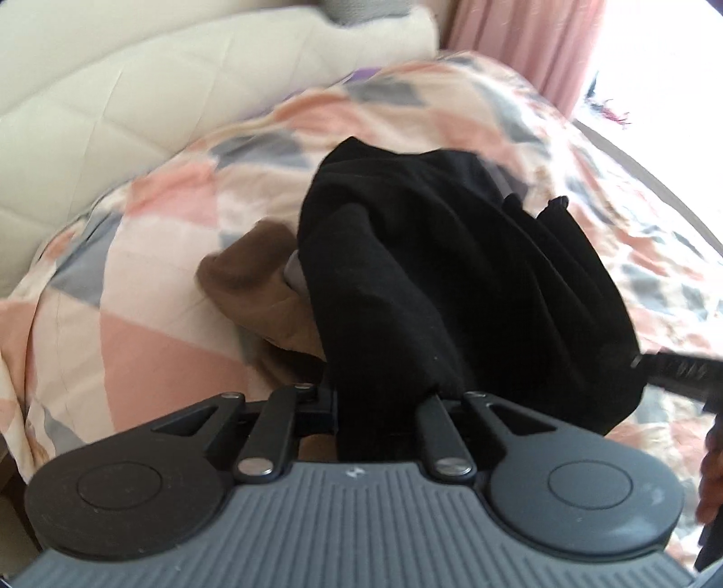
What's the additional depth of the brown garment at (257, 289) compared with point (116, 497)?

212 millimeters

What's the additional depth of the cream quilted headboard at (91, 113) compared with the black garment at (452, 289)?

133 millimeters

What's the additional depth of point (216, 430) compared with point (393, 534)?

27 millimeters

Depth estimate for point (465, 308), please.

181 millimeters

